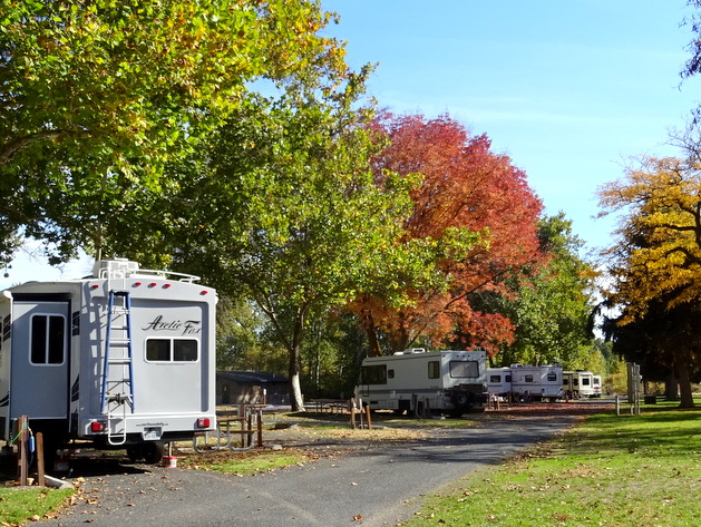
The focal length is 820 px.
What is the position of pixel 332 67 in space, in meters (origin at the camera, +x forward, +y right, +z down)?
(25.84, -0.57, -6.22)

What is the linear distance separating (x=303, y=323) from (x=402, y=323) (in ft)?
18.5

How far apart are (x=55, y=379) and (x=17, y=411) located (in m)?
0.75

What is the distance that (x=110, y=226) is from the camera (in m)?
23.4

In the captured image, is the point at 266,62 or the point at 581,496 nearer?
the point at 581,496

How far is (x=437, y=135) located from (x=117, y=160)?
21654 mm

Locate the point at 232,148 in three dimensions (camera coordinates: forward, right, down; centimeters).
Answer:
(2240, -326, -316)

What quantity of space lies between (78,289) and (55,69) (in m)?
3.47

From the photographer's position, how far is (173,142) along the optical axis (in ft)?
45.4

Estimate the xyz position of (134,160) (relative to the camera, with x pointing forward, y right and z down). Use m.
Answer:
(16.17, -4.31, -2.04)

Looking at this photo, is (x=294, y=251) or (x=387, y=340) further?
(x=387, y=340)

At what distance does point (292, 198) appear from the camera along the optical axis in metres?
23.7

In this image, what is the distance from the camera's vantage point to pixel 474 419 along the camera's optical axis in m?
31.2

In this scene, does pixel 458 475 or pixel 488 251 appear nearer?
pixel 458 475

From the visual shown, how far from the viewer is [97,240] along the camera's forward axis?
23.1 meters

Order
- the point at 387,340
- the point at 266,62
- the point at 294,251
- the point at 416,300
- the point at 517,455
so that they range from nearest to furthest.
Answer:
the point at 517,455 < the point at 266,62 < the point at 294,251 < the point at 416,300 < the point at 387,340

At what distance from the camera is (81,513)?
9.69 metres

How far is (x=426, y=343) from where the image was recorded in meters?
48.0

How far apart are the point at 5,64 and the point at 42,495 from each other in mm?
6783

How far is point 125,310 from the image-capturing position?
1302 cm

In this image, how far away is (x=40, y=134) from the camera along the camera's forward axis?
12.8 meters

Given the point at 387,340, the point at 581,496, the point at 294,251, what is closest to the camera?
the point at 581,496

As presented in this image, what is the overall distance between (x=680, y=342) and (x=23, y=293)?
2944 centimetres
